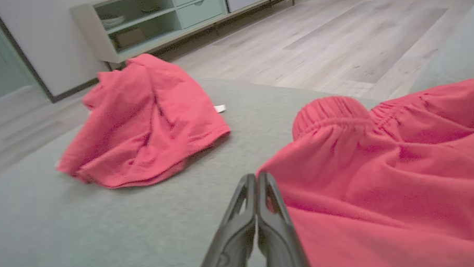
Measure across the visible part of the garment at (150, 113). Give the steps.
Actual size ≈ 18.1 cm
Edge pixels: (72, 175), (193, 80)
Apparent size = √((193 − 72)² + (175 − 80)²) = 154 px
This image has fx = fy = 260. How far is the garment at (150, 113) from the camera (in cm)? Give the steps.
Distance = focal length × actual size / apparent size = 260 × 18.1 / 154 = 30.6 cm
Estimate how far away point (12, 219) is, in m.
0.254
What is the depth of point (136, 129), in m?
0.284
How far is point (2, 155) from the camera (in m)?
1.304
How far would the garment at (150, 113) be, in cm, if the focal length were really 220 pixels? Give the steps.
Distance = focal length × actual size / apparent size = 220 × 18.1 / 154 = 25.9 cm
